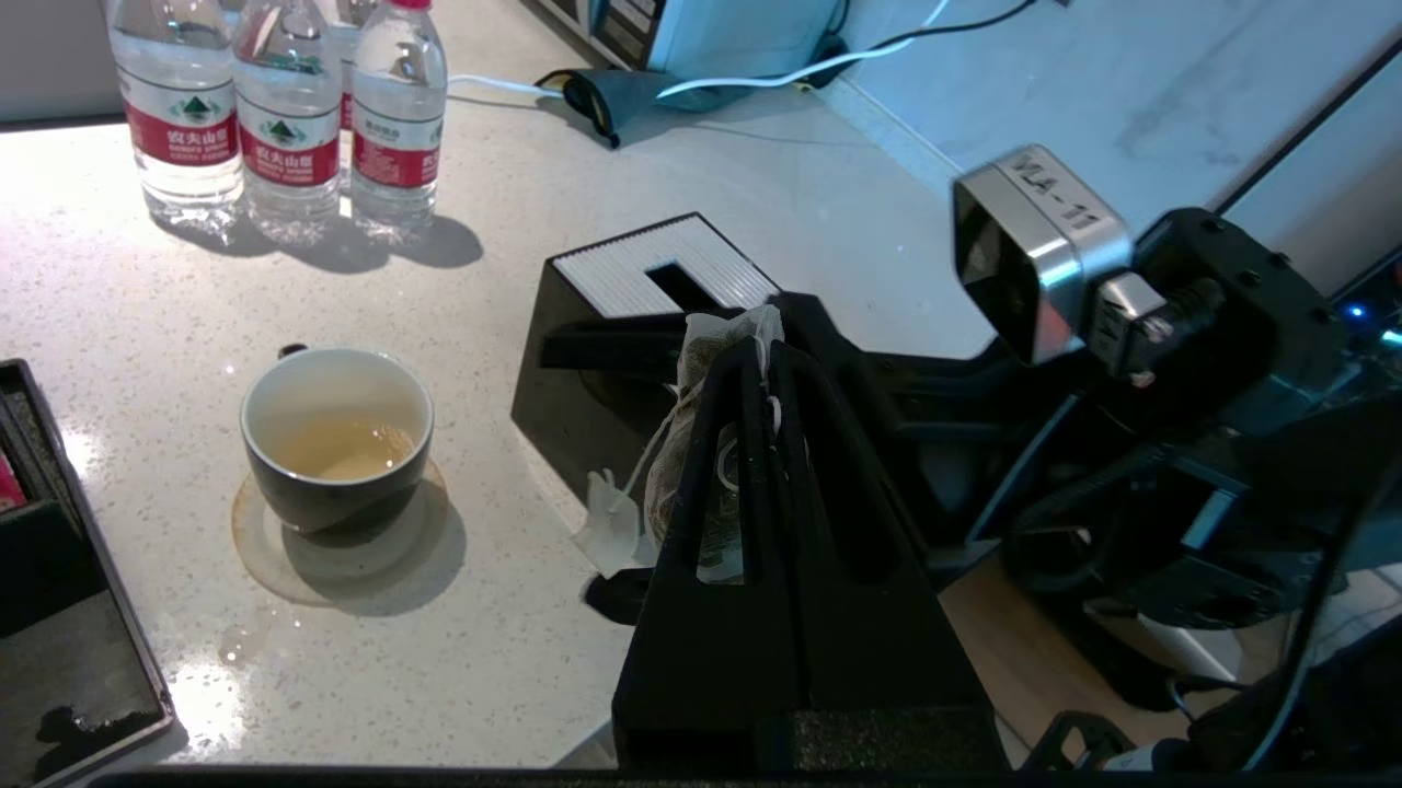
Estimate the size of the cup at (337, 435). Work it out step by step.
Real size ≈ 10.1 cm
Edges: (337, 348), (337, 531)
Apparent size = 531 - 348 = 183 px
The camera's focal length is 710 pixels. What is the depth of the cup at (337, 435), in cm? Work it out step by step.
Depth = focal length × real size / apparent size = 710 × 10.1 / 183 = 39.2 cm
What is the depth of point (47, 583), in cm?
35.1
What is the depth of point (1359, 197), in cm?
71.6
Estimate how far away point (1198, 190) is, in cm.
79.4
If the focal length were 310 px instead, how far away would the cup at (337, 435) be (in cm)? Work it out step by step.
Depth = focal length × real size / apparent size = 310 × 10.1 / 183 = 17.1 cm
